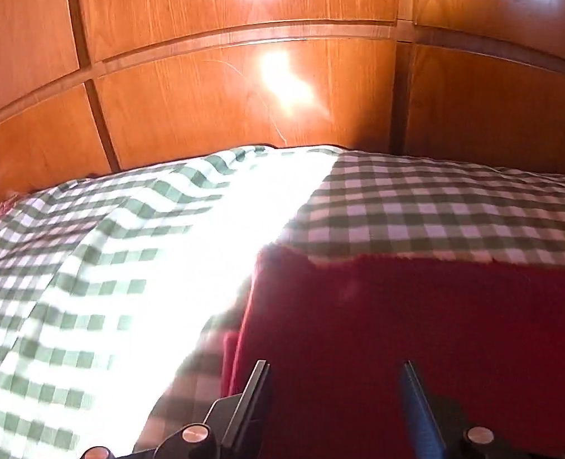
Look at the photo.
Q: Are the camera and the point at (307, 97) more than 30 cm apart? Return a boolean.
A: True
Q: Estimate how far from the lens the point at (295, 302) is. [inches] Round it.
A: It's about 7 in away.
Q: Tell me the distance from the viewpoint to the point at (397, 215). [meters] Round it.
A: Looks like 0.25 m.
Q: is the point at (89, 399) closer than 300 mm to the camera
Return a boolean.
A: True
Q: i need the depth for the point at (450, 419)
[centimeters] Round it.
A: Approximately 7 cm.
